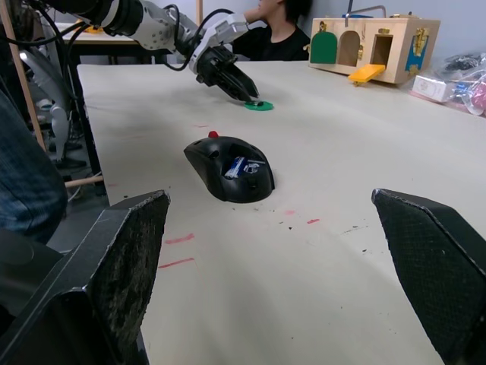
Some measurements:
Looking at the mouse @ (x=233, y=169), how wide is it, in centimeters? ~5.9 cm
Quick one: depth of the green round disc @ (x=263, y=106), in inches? ~19.1 in
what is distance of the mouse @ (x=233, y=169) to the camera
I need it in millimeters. ~260 mm
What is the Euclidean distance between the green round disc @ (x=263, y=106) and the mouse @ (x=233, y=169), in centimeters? ~25.5 cm
